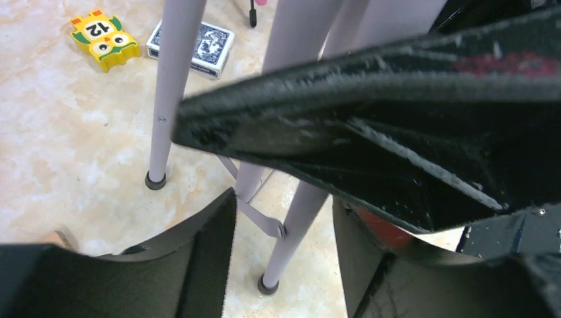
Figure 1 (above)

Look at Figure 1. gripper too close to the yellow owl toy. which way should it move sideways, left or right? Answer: Right.
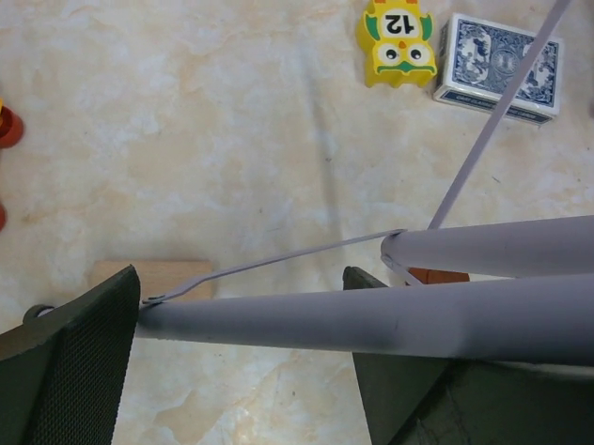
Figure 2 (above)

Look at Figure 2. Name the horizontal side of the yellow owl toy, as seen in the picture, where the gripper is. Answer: Left.
